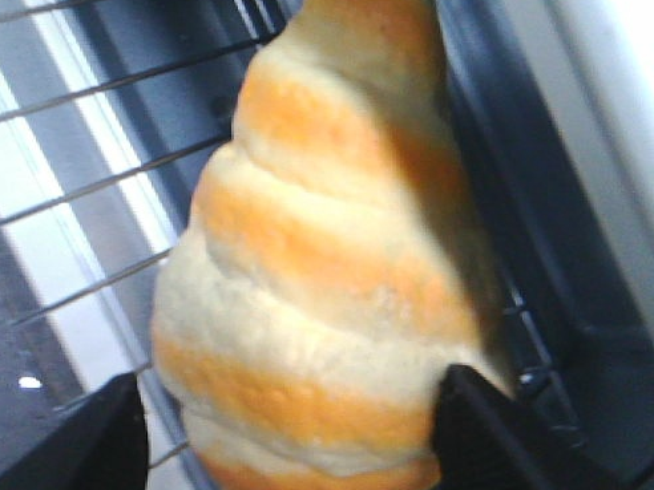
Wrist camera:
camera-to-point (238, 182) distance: 12 centimetres.
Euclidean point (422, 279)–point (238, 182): 4 centimetres.
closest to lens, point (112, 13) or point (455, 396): Point (455, 396).
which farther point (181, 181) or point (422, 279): Point (181, 181).
